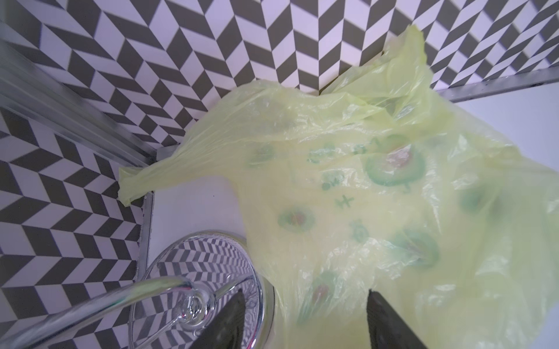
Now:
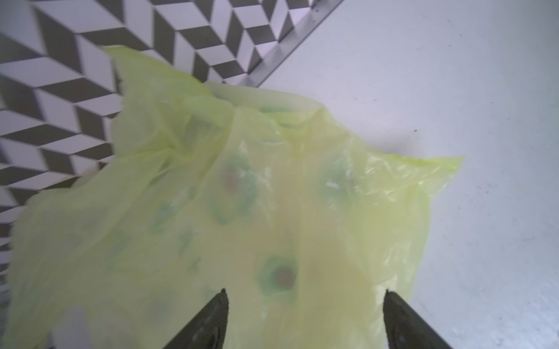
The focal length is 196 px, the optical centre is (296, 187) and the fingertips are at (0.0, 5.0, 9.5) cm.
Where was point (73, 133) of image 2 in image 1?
[317, 58]
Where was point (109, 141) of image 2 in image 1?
[323, 77]
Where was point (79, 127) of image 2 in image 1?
[322, 57]
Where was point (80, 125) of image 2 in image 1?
[324, 56]
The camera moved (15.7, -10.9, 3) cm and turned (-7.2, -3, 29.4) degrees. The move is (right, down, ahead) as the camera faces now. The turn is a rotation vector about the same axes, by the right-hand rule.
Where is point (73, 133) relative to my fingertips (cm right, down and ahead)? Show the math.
Match in image 1: (317, 58)
Lens distortion: small
With the camera's turn undone = (317, 58) rotated by (7.2, 3, -29.4) degrees = (250, 25)
Parallax in x = 250 − 73 = 177 px
Pixels from centre = 250 − 296 = -46 px
Depth = (focal length × move right − pixels from centre × move ahead) ÷ parallax = (196 × 15.7 − (-46) × 3) ÷ 177 = (3077.2 − (-138)) ÷ 177 = 3215.2 ÷ 177 = 18.2 cm
Right of the camera ≈ -20.7 cm
Down from the camera ≈ -4.8 cm
Offset = (right, down, depth) − fingertips = (-20.7, -4.8, 18.2) − (0.0, 5.0, 9.5) = (-20.7, -9.8, 8.7) cm
Is that point where the fingertips would close? no
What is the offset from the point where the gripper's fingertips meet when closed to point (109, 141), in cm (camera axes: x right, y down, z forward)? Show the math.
Match in image 1: (323, 77)
Lens distortion: small
With the camera's turn undone = (323, 77) rotated by (7.2, 3, -29.4) degrees = (267, 41)
Parallax in x = 267 − 109 = 158 px
Pixels from centre = 267 − 296 = -29 px
Depth = (focal length × move right − pixels from centre × move ahead) ÷ parallax = (196 × 15.7 − (-29) × 3) ÷ 158 = (3077.2 − (-87)) ÷ 158 = 3164.2 ÷ 158 = 20.0 cm
Right of the camera ≈ -19.2 cm
Down from the camera ≈ -4.4 cm
Offset = (right, down, depth) − fingertips = (-19.2, -4.4, 20.0) − (0.0, 5.0, 9.5) = (-19.2, -9.4, 10.5) cm
Is that point where the fingertips would close? no
